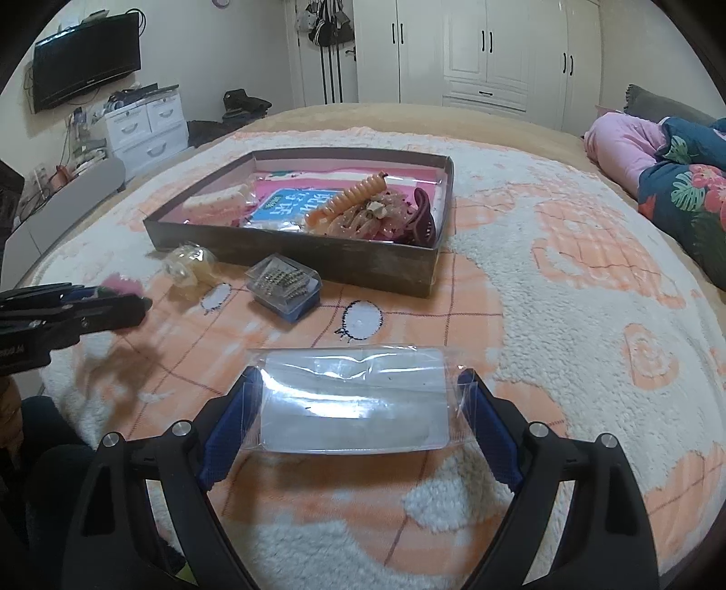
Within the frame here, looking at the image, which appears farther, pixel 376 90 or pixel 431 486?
pixel 376 90

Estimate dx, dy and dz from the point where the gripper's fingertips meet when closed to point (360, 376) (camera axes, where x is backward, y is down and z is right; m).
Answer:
(0.030, -0.008, -0.001)

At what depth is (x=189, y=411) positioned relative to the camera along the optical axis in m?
0.121

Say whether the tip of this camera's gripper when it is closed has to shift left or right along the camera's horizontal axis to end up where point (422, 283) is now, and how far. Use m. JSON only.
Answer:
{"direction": "right", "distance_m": 0.039}

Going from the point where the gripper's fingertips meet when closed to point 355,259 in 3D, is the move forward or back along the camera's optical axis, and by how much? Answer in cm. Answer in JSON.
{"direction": "forward", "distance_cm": 5.1}

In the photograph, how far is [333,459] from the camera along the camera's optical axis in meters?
0.108

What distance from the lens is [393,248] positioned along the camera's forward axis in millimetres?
166

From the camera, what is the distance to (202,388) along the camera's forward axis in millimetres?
132

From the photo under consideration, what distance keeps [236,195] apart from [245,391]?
0.222 m

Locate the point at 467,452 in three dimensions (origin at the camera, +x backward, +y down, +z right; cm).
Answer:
(-10.6, 7.0, 4.8)

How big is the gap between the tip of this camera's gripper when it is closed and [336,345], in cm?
3.5

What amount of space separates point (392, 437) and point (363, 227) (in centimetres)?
16.4

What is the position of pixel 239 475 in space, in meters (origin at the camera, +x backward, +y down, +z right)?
(-0.100, 0.081, -0.055)

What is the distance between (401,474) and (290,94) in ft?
12.378

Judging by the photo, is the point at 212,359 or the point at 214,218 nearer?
the point at 212,359

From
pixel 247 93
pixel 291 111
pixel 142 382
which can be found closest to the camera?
pixel 142 382

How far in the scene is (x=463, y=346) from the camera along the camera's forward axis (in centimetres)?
15.1

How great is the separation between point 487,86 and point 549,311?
8.870ft

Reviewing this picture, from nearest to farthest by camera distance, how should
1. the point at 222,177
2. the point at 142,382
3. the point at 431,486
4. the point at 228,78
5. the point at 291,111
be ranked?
the point at 431,486 → the point at 142,382 → the point at 222,177 → the point at 291,111 → the point at 228,78

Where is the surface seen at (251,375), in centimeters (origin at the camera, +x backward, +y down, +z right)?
(-9.9, 3.0, -4.2)

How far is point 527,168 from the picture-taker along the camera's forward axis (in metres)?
0.408

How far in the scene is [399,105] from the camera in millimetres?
1258

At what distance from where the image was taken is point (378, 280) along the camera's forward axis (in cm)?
18.7

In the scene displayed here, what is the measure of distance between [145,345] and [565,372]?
0.276 metres

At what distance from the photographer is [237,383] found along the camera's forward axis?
9.3 centimetres

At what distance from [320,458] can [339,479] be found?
1.3 centimetres

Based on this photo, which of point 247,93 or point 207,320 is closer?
point 207,320
